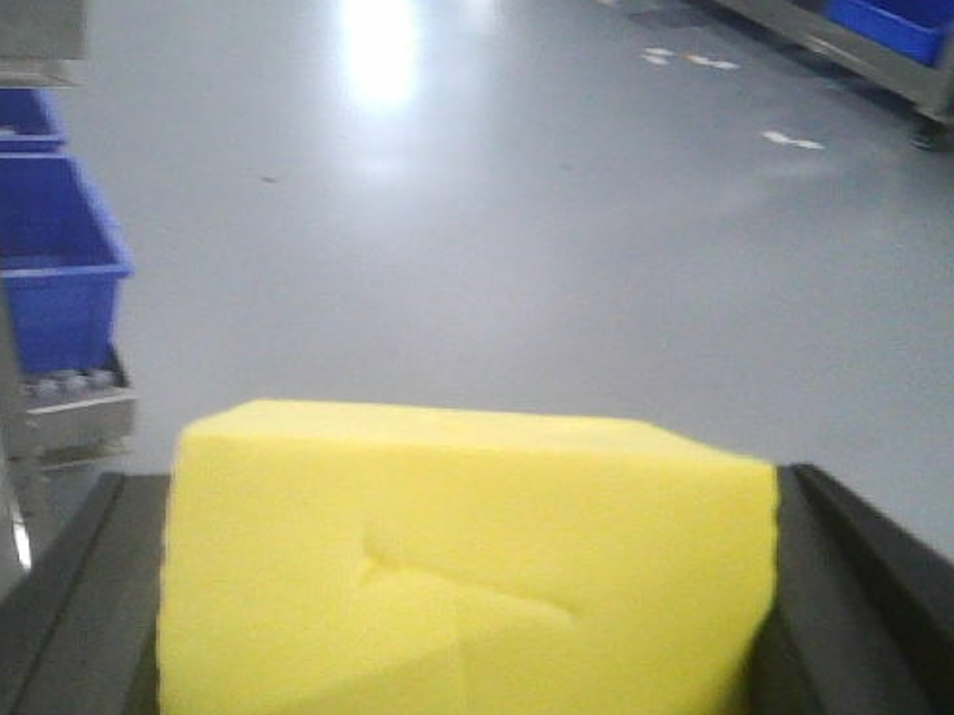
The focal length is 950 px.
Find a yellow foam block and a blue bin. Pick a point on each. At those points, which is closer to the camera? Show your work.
Yellow foam block: pixel (405, 586), depth ≈ 8.2 cm
Blue bin: pixel (54, 228), depth ≈ 160.0 cm
Comparison: 8.2 < 160.0
Closer to the camera: yellow foam block
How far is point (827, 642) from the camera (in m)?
0.08
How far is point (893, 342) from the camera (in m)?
1.87
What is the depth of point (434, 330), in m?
1.79
